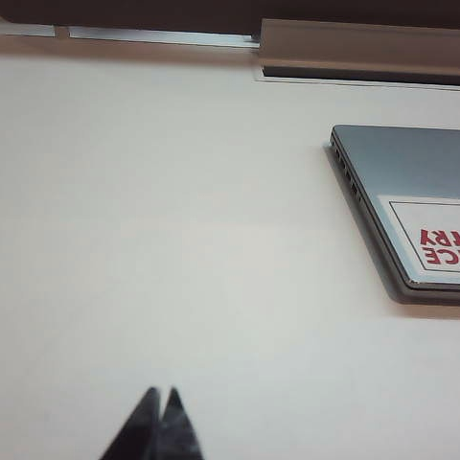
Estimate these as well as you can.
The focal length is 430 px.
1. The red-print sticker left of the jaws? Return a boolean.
false
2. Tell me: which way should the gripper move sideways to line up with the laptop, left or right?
right
